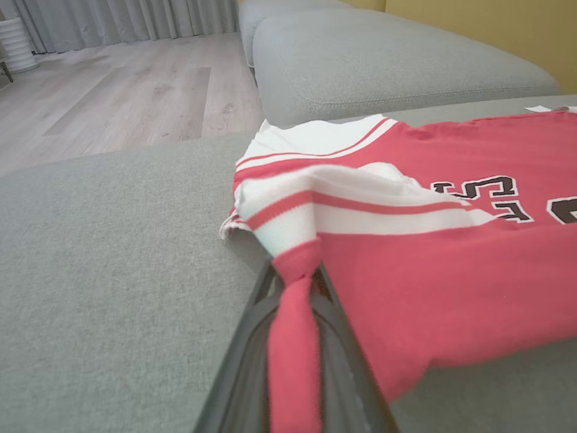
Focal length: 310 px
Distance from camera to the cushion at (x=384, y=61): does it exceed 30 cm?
yes
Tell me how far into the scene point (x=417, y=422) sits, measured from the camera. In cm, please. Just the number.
11.6
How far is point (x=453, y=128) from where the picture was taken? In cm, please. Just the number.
28.3
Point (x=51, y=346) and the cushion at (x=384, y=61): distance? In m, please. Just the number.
0.661
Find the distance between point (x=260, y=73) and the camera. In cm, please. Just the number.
107.7
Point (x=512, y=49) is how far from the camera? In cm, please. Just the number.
74.0
